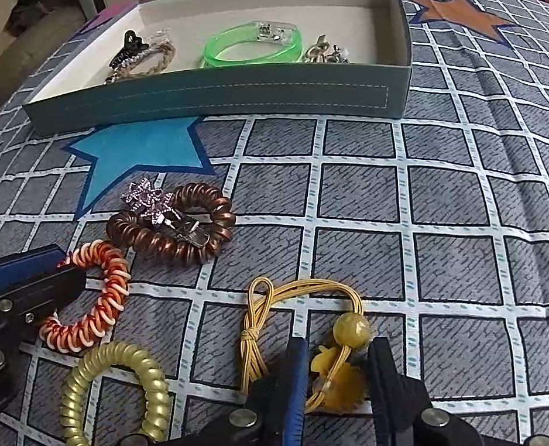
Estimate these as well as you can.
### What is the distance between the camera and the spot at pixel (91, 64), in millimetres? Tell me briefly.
Around 307 mm.

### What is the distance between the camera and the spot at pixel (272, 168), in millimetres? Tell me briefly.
Around 186 mm.

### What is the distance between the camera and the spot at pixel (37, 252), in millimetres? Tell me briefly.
Around 156 mm.

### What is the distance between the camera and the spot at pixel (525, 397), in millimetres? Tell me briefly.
Around 99 mm.

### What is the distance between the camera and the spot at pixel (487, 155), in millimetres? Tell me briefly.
Around 174 mm.

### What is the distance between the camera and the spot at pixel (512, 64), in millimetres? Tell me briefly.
Around 239 mm.

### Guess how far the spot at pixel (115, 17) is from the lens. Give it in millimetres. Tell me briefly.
About 328 mm from the camera.

